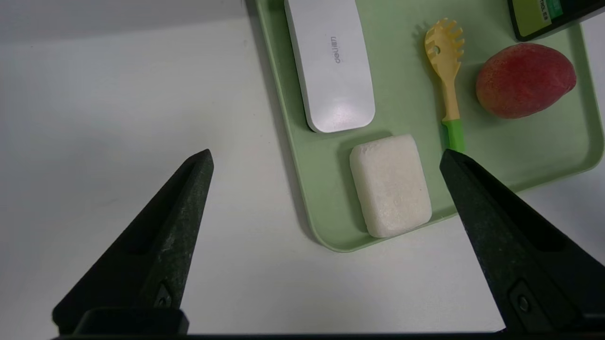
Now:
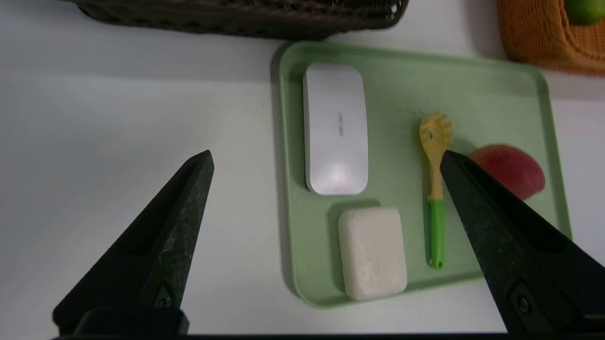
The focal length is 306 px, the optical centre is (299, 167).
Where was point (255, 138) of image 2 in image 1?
[243, 83]
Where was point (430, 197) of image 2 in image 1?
[445, 119]
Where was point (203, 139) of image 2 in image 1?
[185, 94]
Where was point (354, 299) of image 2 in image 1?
[378, 237]
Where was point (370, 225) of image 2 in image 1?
[385, 157]
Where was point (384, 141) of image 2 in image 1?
[387, 64]
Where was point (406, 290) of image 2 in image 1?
[432, 219]
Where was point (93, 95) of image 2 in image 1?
[50, 64]
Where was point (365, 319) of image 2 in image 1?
[392, 255]
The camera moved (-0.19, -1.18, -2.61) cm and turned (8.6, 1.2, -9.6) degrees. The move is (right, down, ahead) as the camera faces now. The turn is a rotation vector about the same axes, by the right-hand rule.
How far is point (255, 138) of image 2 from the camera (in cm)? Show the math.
In image 1: (243, 83)
Lens distortion: small
With the camera's turn undone = (243, 83) rotated by (-8.6, -1.2, 9.6) degrees = (249, 122)
Parallax in y = 122 - 138 = -16 px
Pixels from centre = 122 - 167 = -45 px
Depth = (focal length · move down - pixels from centre · move ahead) / parallax = (306 · (-1.18) - (-45) · (-2.61)) / (-16) = (-361.08 - 117.45) / (-16) = -478.53 / (-16) = 29.9 cm
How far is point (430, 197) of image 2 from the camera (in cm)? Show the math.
In image 1: (445, 119)
Lens distortion: small
With the camera's turn undone = (445, 119) rotated by (-8.6, -1.2, 9.6) degrees = (438, 189)
Parallax in x = 438 - 430 = 8 px, too small to triangulate
Depth by eye ≈ 33.8 cm
